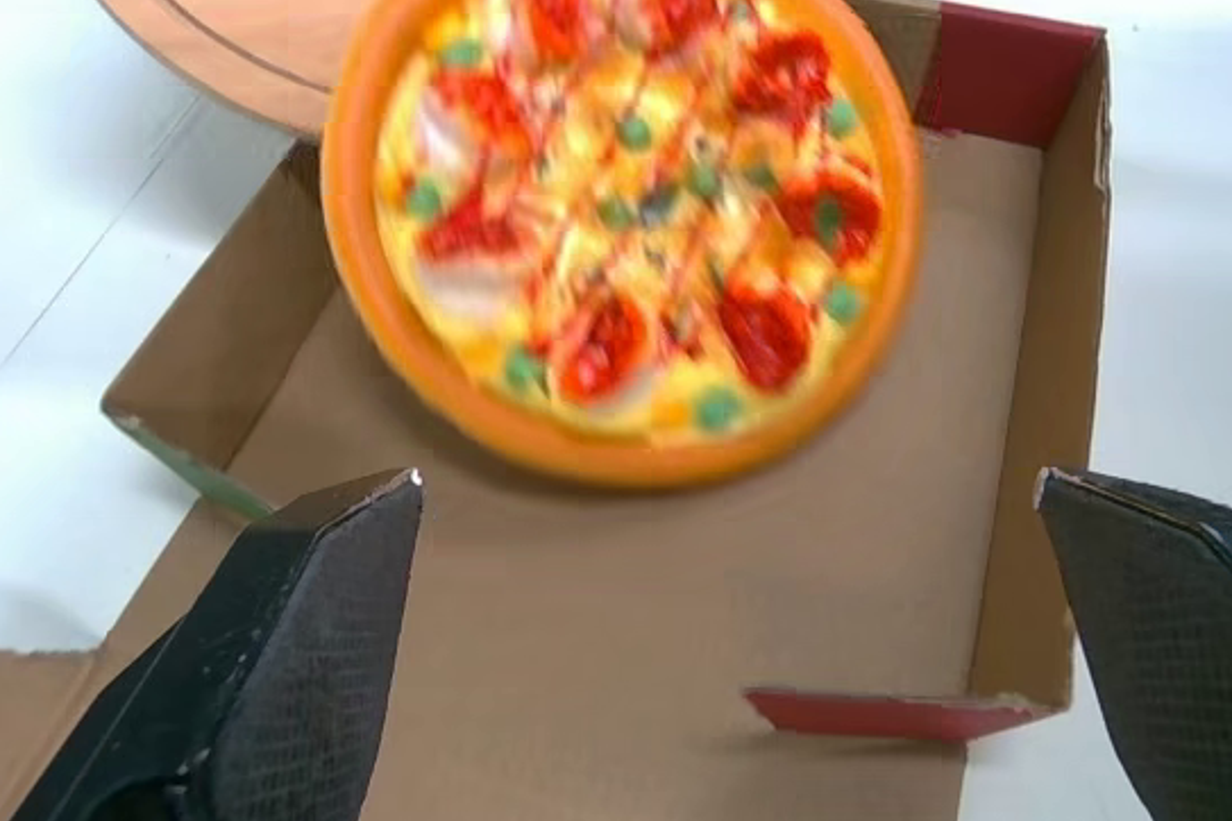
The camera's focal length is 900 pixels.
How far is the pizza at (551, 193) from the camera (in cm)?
24.8
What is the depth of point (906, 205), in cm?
25.3
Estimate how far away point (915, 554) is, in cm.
24.5
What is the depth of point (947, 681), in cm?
22.4
